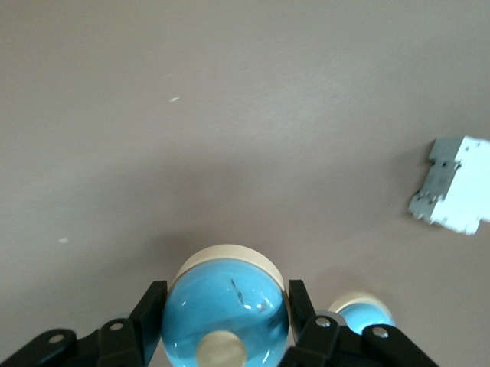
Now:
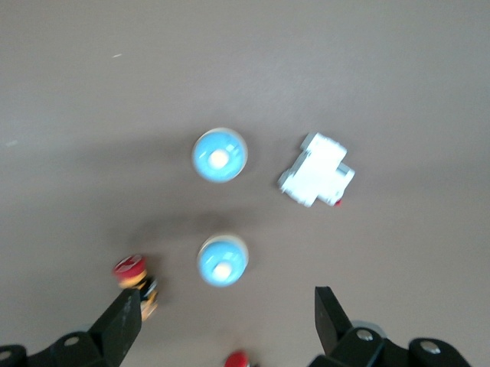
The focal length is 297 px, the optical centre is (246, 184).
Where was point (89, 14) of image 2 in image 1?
[132, 56]
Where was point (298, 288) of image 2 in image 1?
[462, 344]
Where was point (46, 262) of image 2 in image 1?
out of view
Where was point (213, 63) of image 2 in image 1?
[297, 79]
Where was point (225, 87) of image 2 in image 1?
[318, 106]
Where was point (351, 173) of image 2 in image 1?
out of view
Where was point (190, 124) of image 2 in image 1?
[282, 163]
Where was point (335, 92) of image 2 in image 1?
[460, 77]
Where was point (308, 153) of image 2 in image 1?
[456, 165]
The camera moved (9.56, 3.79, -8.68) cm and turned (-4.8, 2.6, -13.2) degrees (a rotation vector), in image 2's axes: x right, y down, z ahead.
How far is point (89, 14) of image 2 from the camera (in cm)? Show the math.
In image 1: (132, 56)
Lens distortion: small
Without the rotation = (132, 56) rotated by (4.8, -2.6, 13.2) degrees = (148, -3)
Parallax in x = 148 - 89 = 59 px
Pixels from centre = 148 - 246 = -98 px
Depth = (focal length × move right - pixels from centre × move ahead) / parallax = (297 × 9.56 - (-98) × (-8.68)) / 59 = (2839.32 - 850.64) / 59 = 1988.68 / 59 = 33.7 cm
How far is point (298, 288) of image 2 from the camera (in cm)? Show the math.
In image 1: (462, 344)
Lens distortion: small
Without the rotation = (462, 344) rotated by (4.8, -2.6, 13.2) degrees = (397, 349)
Parallax in x = 397 - 298 = 99 px
Pixels from centre = 397 - 246 = 151 px
Depth = (focal length × move right - pixels from centre × move ahead) / parallax = (297 × 9.56 - 151 × (-8.68)) / 99 = (2839.32 - (-1310.68)) / 99 = 4150 / 99 = 41.9 cm
